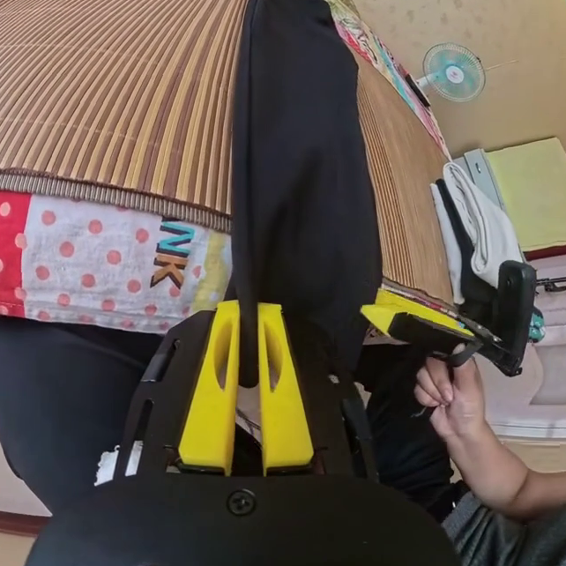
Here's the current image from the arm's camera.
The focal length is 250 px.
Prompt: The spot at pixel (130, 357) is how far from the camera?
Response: I'd say 16.9cm.

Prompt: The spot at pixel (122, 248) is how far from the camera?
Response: I'd say 15.0cm.

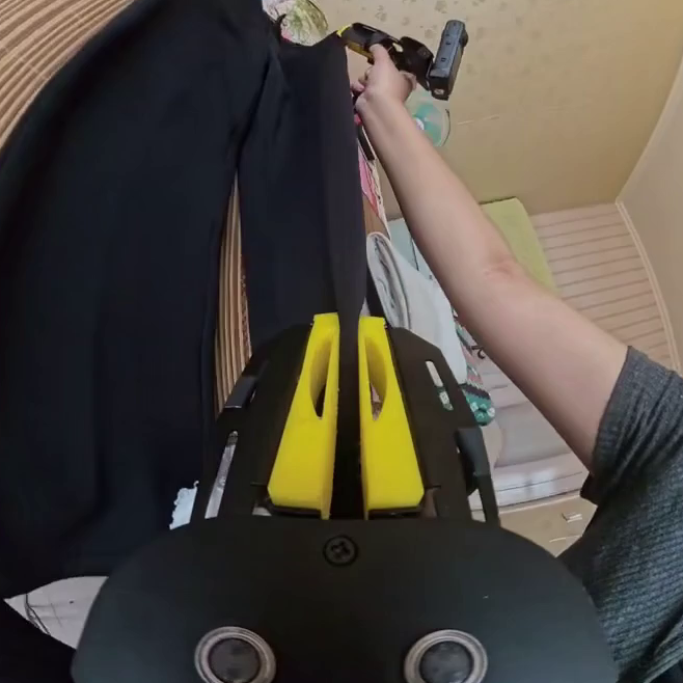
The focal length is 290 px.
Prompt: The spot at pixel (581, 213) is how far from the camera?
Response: I'd say 227.5cm.

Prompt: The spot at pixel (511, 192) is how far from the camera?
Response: I'd say 219.6cm.

